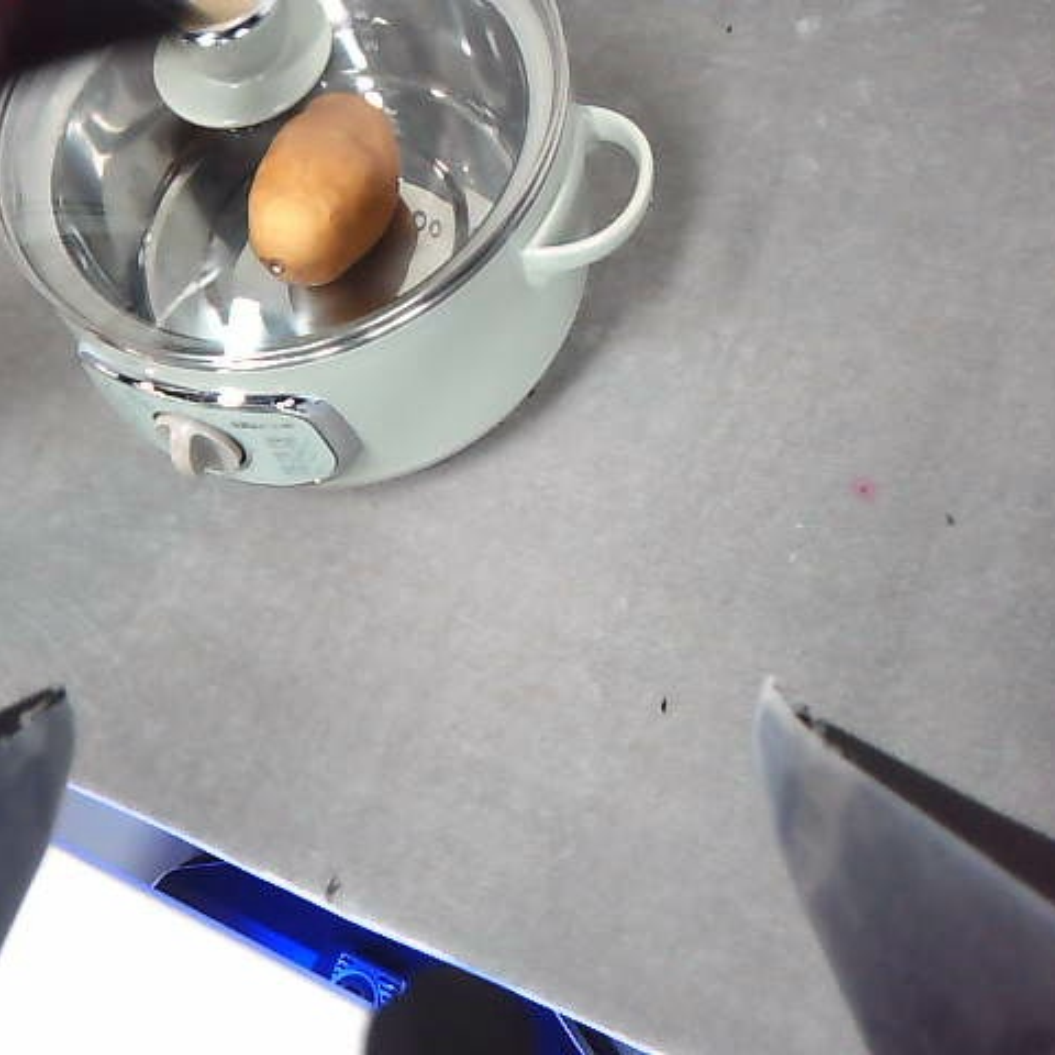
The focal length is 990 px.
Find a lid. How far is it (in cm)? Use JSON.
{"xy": [449, 91], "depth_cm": 47.5}
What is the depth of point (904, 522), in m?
0.439
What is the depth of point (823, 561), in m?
0.440
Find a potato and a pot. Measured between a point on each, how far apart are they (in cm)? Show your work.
Potato: at (324, 190), depth ≈ 42.3 cm
Pot: at (449, 361), depth ≈ 39.6 cm
Offset in the image plane ≈ 9.4 cm
Depth offset = 42.3 − 39.6 = 2.7 cm
Straight-line distance = √(offset in the image plane² + depth offset²) = √(9.4² + 2.7²) = 9.8 cm
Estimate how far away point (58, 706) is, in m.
0.126
